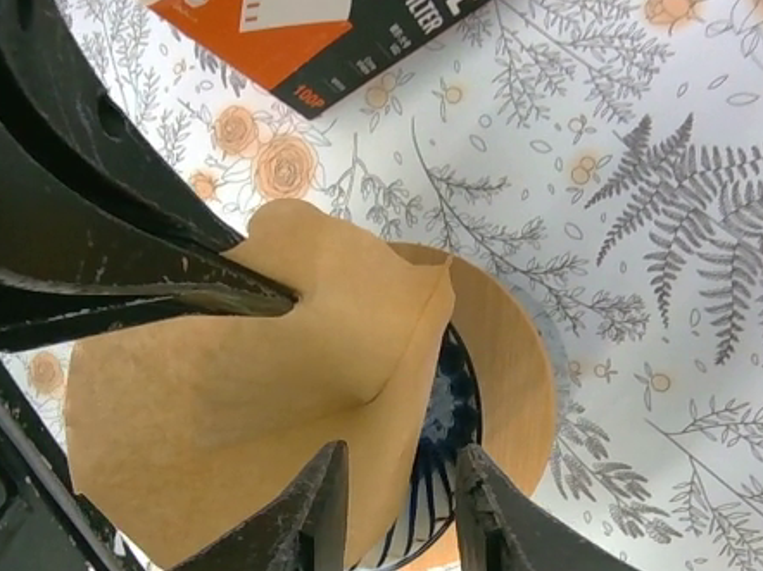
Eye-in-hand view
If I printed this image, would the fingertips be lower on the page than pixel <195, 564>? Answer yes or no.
no
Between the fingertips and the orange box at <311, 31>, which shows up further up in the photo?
the orange box at <311, 31>
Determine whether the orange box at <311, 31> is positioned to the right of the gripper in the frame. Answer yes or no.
no
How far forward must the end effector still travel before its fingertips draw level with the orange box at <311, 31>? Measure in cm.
23.5 cm
